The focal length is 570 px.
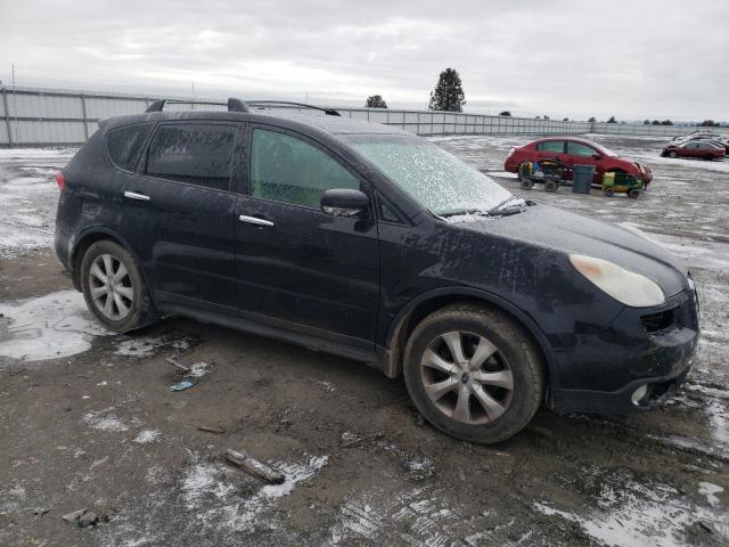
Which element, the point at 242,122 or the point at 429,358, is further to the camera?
the point at 242,122

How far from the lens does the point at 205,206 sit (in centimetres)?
391

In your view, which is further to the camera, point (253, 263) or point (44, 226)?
point (44, 226)

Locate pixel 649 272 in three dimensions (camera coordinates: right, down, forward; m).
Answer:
(1.56, 0.00, 3.12)

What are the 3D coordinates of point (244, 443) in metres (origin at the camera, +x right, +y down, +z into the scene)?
(-0.66, 0.93, 3.12)

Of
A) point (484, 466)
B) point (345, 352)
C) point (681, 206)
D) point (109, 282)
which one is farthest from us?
point (681, 206)

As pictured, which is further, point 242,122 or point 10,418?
point 242,122

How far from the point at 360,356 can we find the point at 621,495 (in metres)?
1.59

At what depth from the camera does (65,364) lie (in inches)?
159

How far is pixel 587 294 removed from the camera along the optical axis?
2.88 meters

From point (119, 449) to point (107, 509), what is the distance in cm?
51

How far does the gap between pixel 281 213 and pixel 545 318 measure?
1708mm

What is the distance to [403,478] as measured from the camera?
287cm

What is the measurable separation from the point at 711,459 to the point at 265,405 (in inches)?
100

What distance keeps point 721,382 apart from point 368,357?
2561mm

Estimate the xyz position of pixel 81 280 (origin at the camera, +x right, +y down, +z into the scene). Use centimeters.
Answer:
(-232, 6, 469)

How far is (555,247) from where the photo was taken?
10.0 feet

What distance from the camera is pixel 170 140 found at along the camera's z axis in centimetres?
425

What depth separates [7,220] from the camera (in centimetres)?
882

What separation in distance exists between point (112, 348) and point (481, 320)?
287 centimetres

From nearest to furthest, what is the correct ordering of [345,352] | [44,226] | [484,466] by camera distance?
[484,466], [345,352], [44,226]

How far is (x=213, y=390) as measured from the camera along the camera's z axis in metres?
3.74

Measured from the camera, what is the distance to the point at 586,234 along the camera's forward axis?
11.5ft
